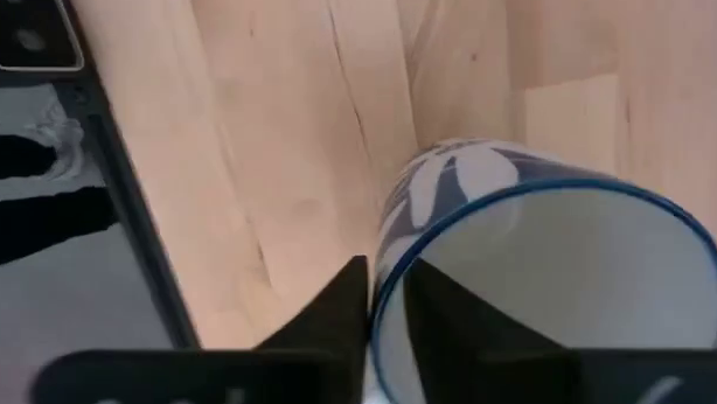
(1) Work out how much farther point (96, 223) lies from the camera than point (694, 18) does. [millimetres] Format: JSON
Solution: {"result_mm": 48}
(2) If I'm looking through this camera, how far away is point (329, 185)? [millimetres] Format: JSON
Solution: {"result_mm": 189}
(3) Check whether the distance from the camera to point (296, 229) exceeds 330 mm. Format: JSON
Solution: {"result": false}
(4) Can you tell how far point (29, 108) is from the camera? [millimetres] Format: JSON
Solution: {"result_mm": 181}
